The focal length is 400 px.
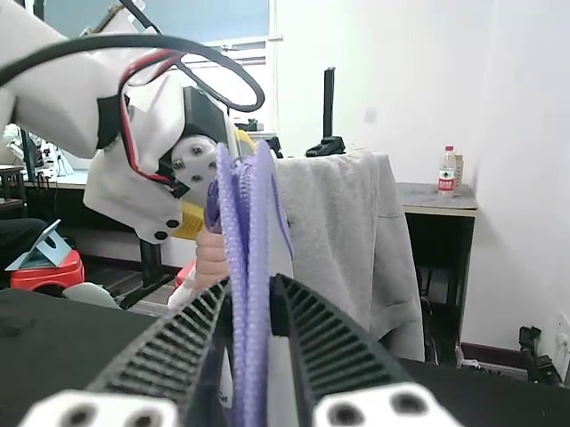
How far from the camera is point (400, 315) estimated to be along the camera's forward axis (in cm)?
69.9

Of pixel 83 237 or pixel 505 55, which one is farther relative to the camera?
pixel 83 237

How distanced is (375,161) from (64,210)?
7.817ft

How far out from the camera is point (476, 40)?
1.440 metres

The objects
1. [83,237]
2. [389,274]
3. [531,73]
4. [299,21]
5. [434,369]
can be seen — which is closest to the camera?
[434,369]

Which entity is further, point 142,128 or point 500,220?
point 500,220

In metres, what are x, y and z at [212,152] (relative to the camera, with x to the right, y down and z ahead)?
(-0.030, -0.025, 0.181)

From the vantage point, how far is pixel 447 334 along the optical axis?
1449 millimetres

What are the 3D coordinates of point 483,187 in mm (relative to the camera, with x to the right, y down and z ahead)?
(642, -68, 1272)

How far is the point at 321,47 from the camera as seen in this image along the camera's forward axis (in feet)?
5.896

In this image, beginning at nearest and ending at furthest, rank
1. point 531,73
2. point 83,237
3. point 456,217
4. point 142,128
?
point 142,128 < point 531,73 < point 456,217 < point 83,237

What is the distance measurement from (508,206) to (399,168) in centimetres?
52.8

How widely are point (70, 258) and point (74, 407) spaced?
6.932 feet

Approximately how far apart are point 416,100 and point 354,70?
0.304 m

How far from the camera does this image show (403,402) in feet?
0.250

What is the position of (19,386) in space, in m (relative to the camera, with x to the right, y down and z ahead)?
(-0.292, 0.200, 0.450)

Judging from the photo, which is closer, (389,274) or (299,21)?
(389,274)

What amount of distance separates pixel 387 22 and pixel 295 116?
56.5 centimetres

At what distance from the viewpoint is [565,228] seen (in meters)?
1.011

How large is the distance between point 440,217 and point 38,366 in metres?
1.302

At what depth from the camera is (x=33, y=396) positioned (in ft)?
1.420

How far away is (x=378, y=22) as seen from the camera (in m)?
1.632

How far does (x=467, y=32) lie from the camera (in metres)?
1.453
